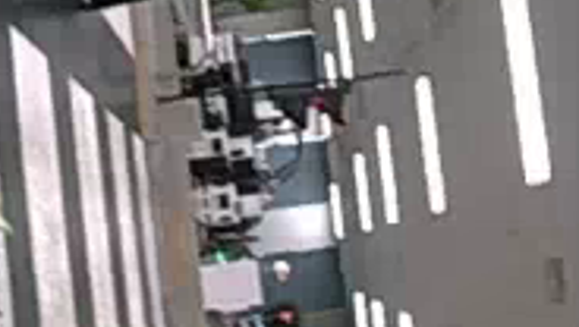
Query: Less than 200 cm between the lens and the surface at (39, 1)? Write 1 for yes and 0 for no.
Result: 0
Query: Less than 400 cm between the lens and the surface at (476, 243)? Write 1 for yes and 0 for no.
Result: 0
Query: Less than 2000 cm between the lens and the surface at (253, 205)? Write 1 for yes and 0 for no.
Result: 1
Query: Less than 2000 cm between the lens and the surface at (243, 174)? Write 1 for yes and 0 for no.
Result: 1
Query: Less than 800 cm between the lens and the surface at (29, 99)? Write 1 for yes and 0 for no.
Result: 1
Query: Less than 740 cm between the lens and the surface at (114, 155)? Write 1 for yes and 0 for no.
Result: 1
